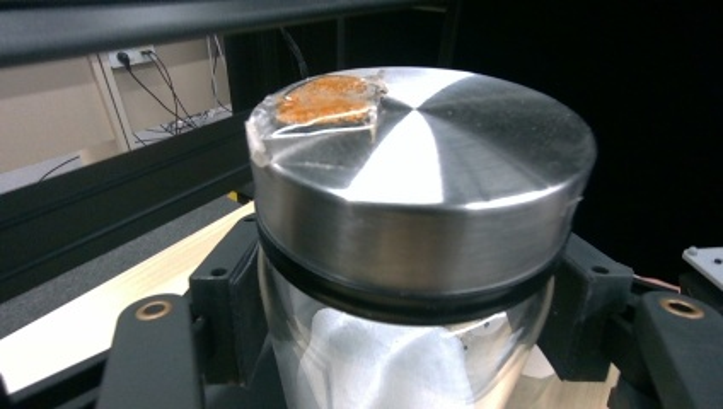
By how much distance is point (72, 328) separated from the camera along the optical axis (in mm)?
418

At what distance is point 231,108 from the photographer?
6.163 ft

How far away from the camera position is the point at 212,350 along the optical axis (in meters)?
0.073

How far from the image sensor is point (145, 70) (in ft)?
4.973

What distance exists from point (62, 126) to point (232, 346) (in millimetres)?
1677

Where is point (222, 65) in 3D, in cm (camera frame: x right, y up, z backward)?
(-66.3, 66.9, -176.4)

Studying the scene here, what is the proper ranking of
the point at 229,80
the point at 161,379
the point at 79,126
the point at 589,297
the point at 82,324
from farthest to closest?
the point at 229,80 → the point at 79,126 → the point at 82,324 → the point at 589,297 → the point at 161,379

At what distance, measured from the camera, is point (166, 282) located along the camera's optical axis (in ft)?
1.584

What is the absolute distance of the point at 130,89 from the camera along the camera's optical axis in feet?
4.882

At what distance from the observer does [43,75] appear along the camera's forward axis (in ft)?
4.050

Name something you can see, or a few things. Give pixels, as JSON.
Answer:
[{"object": "brushed metal lid", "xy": [422, 171]}]

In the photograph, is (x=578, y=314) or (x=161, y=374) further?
(x=578, y=314)

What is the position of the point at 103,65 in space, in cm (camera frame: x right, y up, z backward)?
(-96.6, 52.4, -137.5)

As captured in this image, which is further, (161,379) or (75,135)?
(75,135)

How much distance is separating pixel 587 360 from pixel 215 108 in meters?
1.996

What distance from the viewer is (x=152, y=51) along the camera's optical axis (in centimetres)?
150.6

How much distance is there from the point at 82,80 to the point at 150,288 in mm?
1269

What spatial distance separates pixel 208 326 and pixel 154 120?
182.8 centimetres
